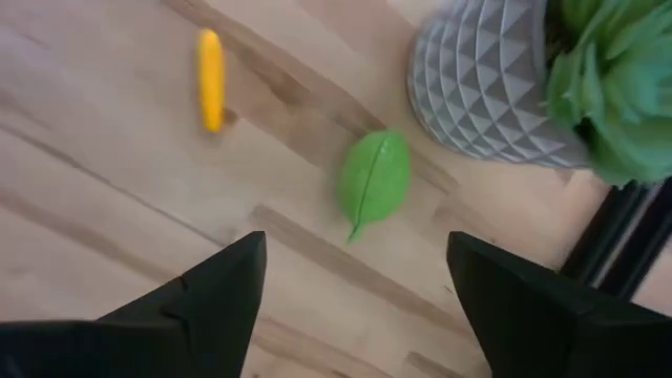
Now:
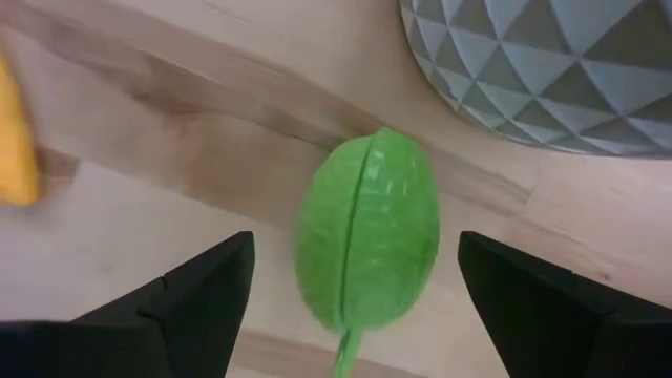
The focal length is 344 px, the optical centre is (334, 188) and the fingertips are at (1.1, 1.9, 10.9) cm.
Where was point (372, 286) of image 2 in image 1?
[378, 194]
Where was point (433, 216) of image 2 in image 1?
[405, 180]
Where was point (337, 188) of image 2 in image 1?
[364, 155]
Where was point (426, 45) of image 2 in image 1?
[416, 95]
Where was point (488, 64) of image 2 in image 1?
[441, 107]
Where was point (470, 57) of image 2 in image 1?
[434, 105]
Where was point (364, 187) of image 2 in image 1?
[379, 156]
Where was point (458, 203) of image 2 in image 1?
[420, 179]
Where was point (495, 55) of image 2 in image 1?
[443, 104]
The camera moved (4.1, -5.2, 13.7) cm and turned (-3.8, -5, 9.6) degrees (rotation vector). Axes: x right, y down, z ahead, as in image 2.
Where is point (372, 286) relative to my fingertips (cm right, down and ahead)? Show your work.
Same point in image 1: (378, 194)
Lens distortion: small
With the camera's turn undone = (378, 194) rotated by (3.8, 5, -9.6) degrees = (407, 161)
Parallax in y = 161 - 286 = -125 px
Pixels from centre = 161 - 188 = -27 px
Depth = (focal length · move down - pixels from centre · move ahead) / parallax = (344 · (-5.2) - (-27) · 13.7) / (-125) = (-1788.8 - (-369.9)) / (-125) = -1418.9 / (-125) = 11.4 cm
Right of the camera = (x - centre x) · depth / focal length = (372 - 334) · 11.4 / 344 = 1.3 cm
Down from the camera = (y - centre y) · depth / focal length = (286 - 188) · 11.4 / 344 = 3.2 cm
From the fingertips = (right, down, depth) - fingertips = (1.3, 3.2, 11.4) - (1.1, 1.9, 10.9) = (0.2, 1.3, 0.5) cm
Between the fingers? maybe
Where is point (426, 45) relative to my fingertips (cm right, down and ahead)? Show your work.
Same point in image 1: (416, 95)
Lens distortion: small
With the camera's turn undone = (416, 95) rotated by (3.8, 5, -9.6) degrees = (431, 52)
Parallax in y = 52 - 45 = 7 px, too small to triangulate
Depth by eye ≈ 12.6 cm
Right of the camera = (x - centre x) · depth / focal length = (426 - 334) · 12.6 / 344 = 3.4 cm
Down from the camera = (y - centre y) · depth / focal length = (45 - 188) · 12.6 / 344 = -5.2 cm
From the fingertips = (right, down, depth) - fingertips = (3.4, -5.2, 12.6) - (1.1, 1.9, 10.9) = (2.3, -7.1, 1.7) cm
Between the fingers? no
